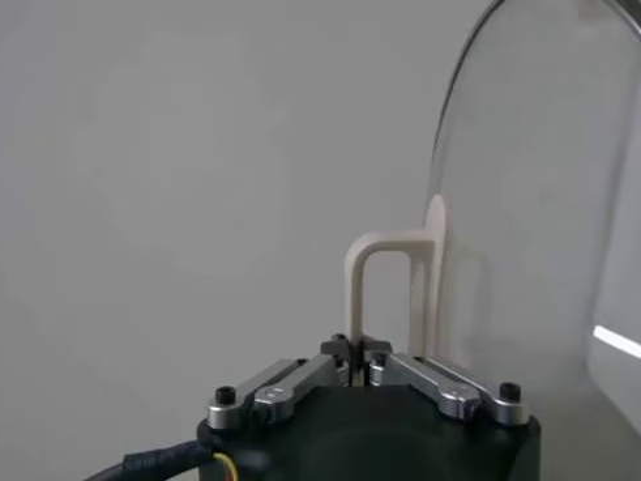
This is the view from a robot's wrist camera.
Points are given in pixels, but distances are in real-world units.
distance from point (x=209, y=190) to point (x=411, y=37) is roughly 324 millimeters
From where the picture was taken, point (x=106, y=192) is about 604 millimeters away.
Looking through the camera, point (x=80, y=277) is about 638 millimeters away.
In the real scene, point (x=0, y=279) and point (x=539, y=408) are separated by 824 millimeters, point to point.
